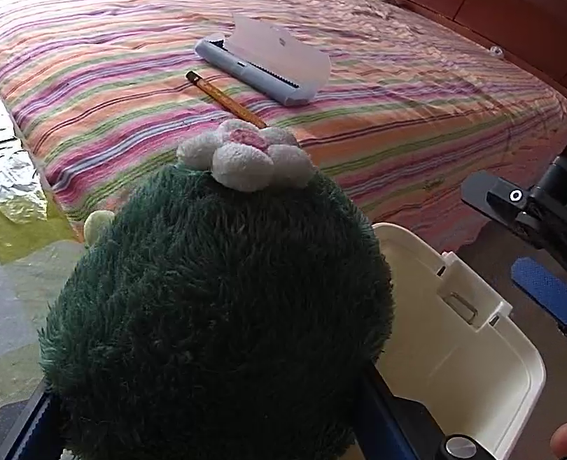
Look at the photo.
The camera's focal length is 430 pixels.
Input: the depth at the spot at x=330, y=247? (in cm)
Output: 9.5
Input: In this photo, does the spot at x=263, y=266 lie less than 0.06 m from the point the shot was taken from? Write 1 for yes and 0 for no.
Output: 0
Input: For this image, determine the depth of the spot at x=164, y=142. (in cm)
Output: 32.7
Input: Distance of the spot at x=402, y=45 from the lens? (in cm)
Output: 103.1
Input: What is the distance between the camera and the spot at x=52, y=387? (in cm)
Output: 8.4
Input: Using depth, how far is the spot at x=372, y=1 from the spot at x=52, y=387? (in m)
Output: 2.055
